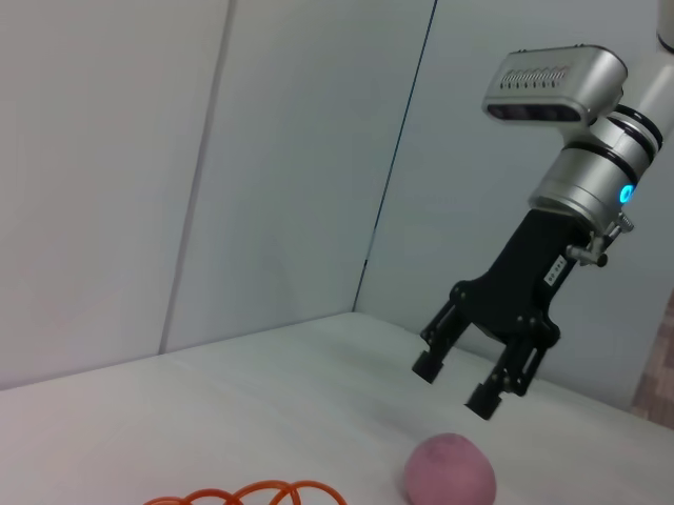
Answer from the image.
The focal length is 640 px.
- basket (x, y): basket not found
- pink peach position in the image: (450,471)
- distance from the spot at pixel (342,289) to the spot at pixel (272,385) (centimetres): 31.9
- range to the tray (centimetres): not in the image
